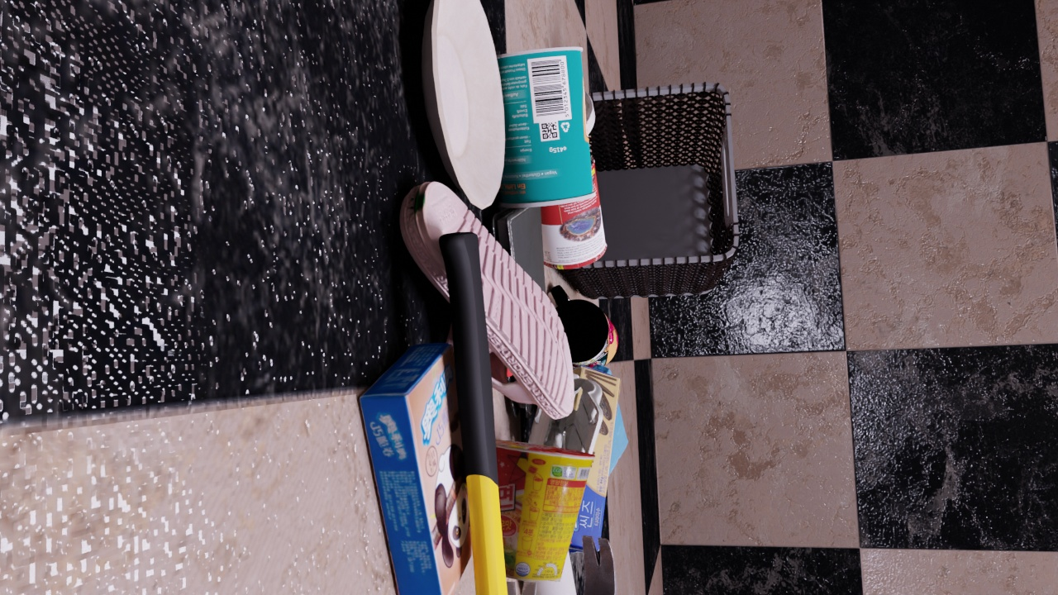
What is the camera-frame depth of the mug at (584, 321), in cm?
101.5
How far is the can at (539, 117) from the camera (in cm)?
76.1
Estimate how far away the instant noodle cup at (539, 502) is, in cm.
67.4
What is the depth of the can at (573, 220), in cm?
91.8
